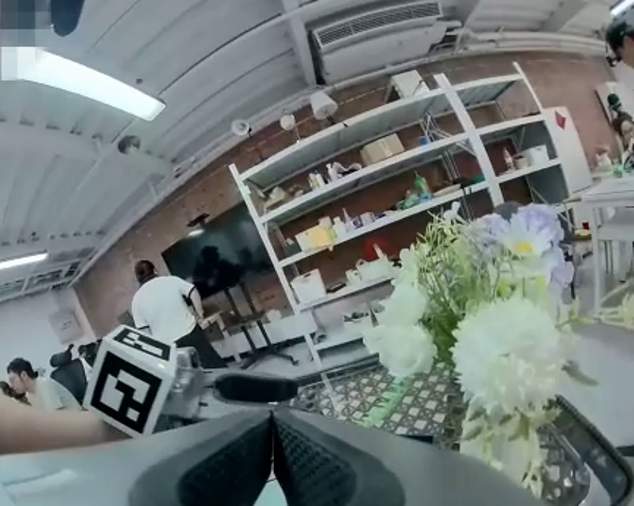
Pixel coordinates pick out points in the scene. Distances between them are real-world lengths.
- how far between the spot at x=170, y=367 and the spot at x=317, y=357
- My estimate is 202 centimeters.
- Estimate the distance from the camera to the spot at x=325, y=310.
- The depth is 234 centimeters.
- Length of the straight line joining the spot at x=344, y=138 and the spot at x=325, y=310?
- 170 centimeters or so.
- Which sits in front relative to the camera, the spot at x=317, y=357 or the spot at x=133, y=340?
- Going with the spot at x=133, y=340.
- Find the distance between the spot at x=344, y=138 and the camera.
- Looks like 198 centimeters.
